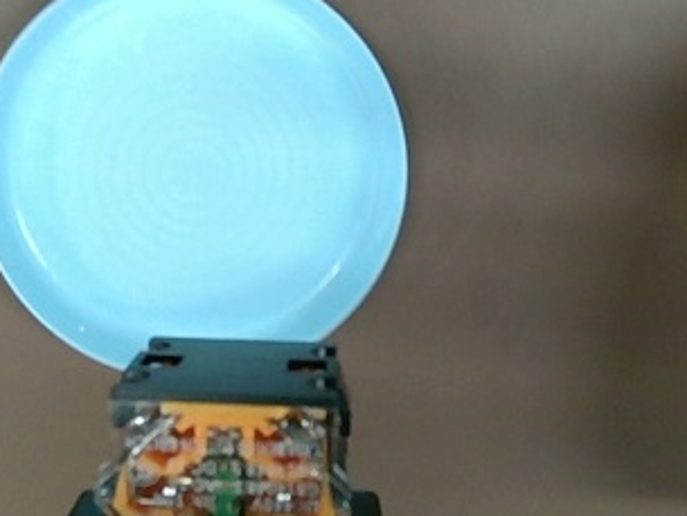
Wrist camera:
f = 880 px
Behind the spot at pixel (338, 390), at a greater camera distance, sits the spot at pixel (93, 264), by 248 mm.
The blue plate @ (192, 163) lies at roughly 383 mm from the camera.
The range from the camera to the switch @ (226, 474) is 130 mm.
